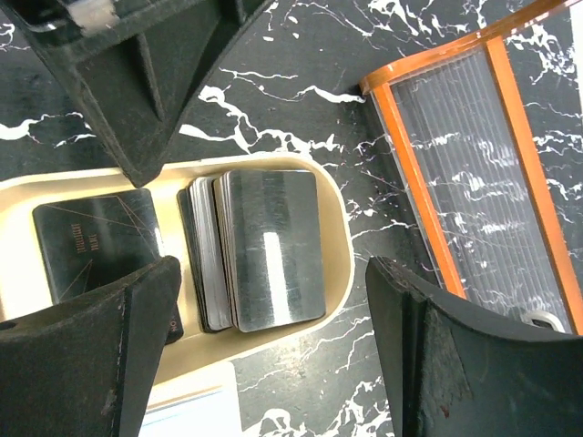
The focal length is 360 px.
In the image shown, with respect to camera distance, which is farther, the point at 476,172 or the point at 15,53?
the point at 476,172

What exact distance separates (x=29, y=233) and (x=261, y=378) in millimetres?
156

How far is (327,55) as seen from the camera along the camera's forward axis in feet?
0.893

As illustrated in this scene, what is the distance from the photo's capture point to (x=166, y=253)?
20.0 centimetres

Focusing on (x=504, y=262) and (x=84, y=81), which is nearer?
(x=84, y=81)

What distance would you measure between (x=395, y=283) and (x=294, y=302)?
10.0 centimetres

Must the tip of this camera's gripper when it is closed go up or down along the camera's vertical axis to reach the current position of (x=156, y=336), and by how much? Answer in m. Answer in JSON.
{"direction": "down", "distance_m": 0.021}

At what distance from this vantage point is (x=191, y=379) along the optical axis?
208 millimetres

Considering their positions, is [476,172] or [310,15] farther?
[476,172]

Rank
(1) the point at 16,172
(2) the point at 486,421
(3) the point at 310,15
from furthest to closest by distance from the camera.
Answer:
(3) the point at 310,15 → (1) the point at 16,172 → (2) the point at 486,421

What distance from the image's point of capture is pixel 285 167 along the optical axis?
0.681 ft

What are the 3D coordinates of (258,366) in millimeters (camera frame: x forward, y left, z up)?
(229, 22, -93)

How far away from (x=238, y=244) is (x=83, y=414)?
11.6 centimetres

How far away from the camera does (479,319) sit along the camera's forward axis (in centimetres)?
7.8

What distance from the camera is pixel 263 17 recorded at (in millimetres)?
247

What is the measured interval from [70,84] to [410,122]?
0.272m

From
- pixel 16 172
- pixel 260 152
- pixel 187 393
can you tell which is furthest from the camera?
pixel 260 152

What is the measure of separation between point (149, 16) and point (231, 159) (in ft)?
0.322

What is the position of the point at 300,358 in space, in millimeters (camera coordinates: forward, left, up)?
(245, -5, -93)

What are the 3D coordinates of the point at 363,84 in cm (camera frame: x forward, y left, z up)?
(27.1, -5.4, 10.4)

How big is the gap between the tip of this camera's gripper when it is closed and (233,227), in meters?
0.045

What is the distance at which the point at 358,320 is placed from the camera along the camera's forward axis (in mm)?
271

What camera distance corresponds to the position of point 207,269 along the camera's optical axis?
196mm

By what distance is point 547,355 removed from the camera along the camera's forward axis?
0.160ft

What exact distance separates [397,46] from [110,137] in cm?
27.1

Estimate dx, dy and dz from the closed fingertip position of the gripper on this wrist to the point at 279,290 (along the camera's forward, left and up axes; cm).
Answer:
(4.8, -0.1, -2.1)

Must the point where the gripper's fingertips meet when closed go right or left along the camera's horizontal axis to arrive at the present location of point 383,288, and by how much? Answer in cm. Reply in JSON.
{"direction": "right", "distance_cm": 3.9}
